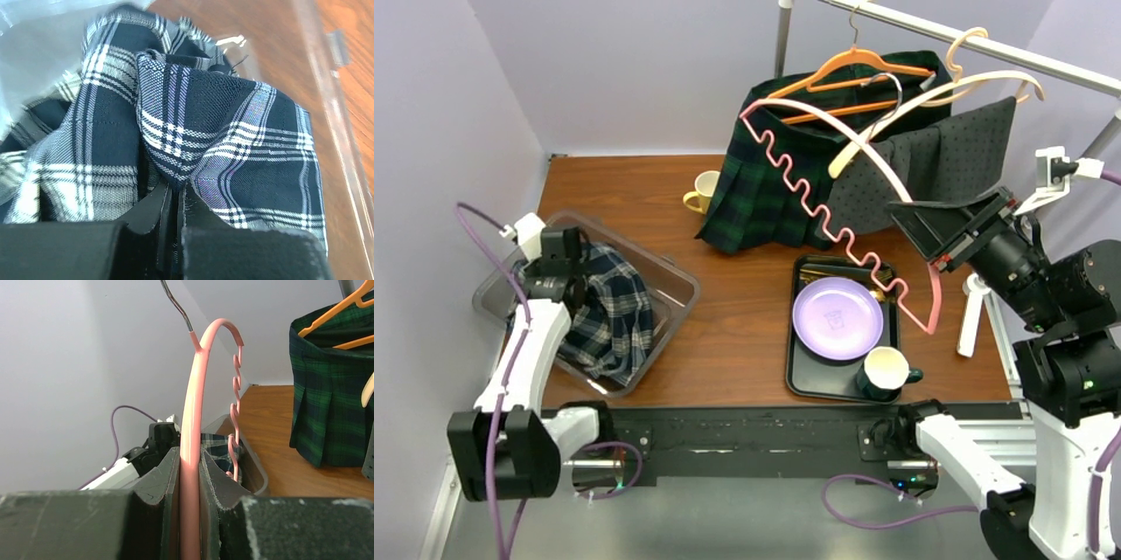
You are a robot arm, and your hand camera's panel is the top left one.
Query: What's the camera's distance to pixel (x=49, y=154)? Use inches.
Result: Maybe 4 in.
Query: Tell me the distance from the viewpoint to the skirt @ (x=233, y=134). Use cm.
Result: That's 14 cm.
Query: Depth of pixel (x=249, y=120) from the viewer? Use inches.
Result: Roughly 6 in.
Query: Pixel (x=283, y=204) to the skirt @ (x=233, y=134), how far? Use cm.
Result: ~6 cm
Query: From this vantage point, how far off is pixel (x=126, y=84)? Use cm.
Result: 12 cm.
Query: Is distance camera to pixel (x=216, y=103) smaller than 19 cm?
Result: Yes.
